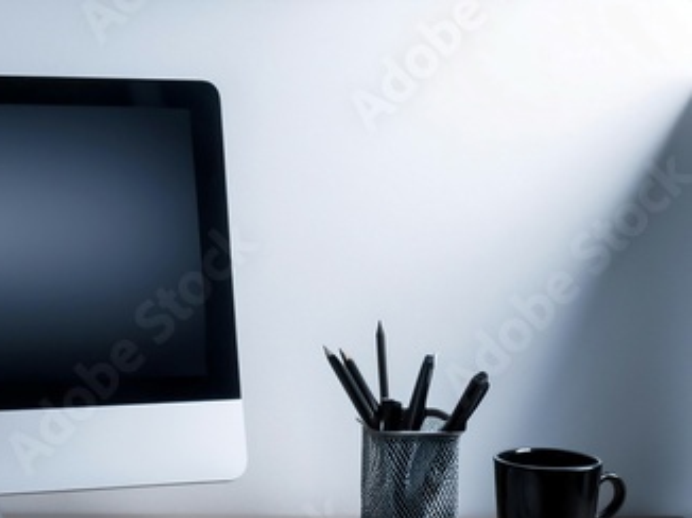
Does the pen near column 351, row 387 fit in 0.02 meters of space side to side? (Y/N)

Y

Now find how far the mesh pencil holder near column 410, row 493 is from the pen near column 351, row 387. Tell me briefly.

Close to 0.10 meters.

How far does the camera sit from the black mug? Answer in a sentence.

It's 1.37 meters away.

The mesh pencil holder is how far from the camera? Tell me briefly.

About 1.45 meters from the camera.

